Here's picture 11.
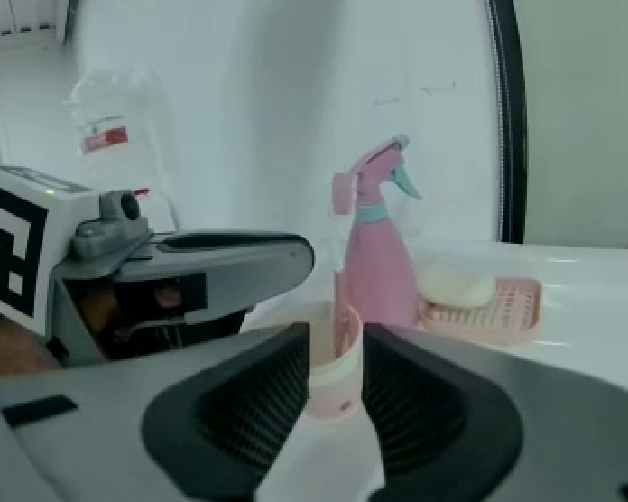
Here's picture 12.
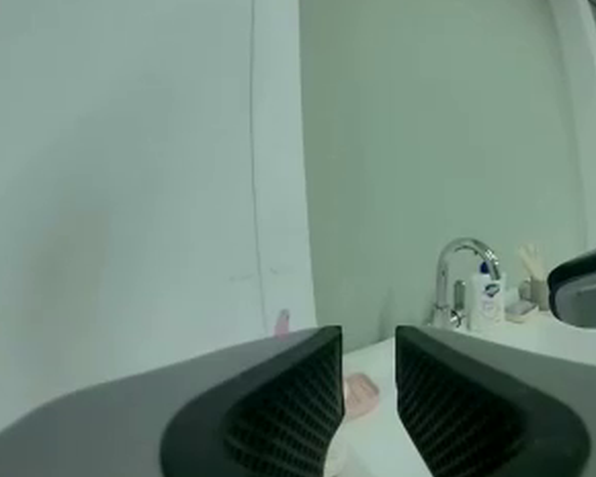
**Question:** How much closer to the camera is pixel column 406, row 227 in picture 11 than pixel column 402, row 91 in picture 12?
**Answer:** 42.0 centimeters

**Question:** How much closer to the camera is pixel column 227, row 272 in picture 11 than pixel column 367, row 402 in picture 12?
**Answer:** 37.1 centimeters

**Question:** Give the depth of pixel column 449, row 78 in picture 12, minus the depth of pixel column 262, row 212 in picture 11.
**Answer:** 25.4 centimeters

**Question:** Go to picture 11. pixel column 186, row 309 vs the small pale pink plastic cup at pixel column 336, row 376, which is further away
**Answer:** The small pale pink plastic cup at pixel column 336, row 376

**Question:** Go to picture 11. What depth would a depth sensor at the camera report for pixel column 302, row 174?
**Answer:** About 47.5 centimeters

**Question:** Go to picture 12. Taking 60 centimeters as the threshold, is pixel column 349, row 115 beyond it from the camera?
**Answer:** Yep

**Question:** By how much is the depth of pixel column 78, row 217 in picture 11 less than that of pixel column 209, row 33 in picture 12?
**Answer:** 37.4 centimeters

